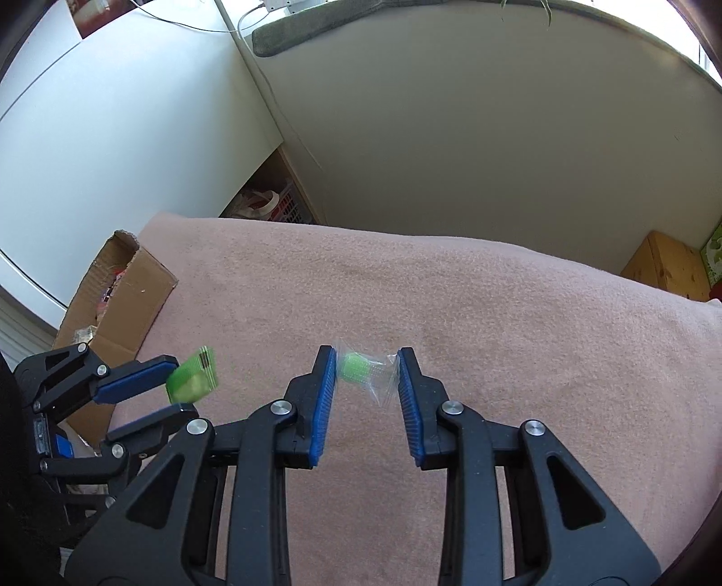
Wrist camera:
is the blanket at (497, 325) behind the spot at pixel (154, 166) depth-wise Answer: no
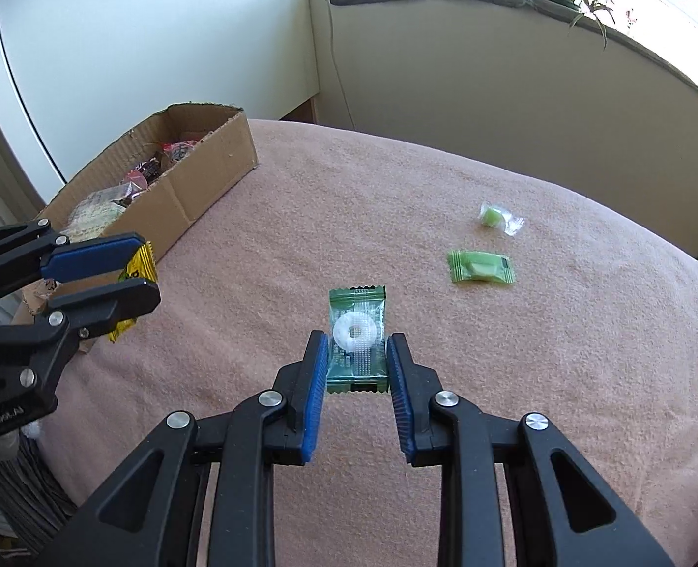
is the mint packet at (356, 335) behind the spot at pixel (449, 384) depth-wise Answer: no
